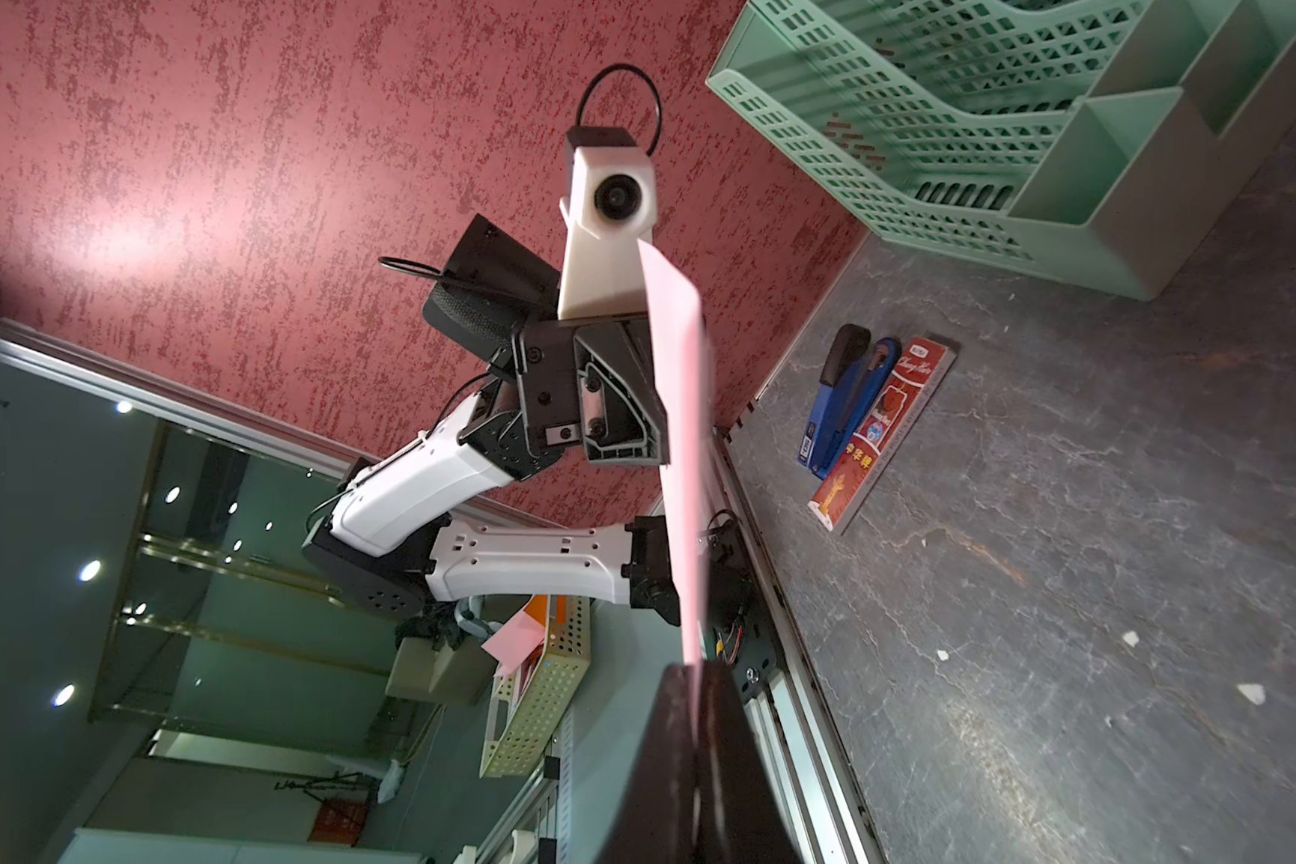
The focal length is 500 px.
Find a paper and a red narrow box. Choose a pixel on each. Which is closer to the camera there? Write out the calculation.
Paper: at (519, 637), depth ≈ 85.1 cm
Red narrow box: at (923, 363), depth ≈ 47.2 cm
Compare the depths: 47.2 < 85.1
Answer: red narrow box
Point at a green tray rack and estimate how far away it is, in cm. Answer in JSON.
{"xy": [1213, 38], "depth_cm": 30.4}
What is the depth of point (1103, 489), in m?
0.321
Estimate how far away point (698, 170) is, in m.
0.666
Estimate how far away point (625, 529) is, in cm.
53.2
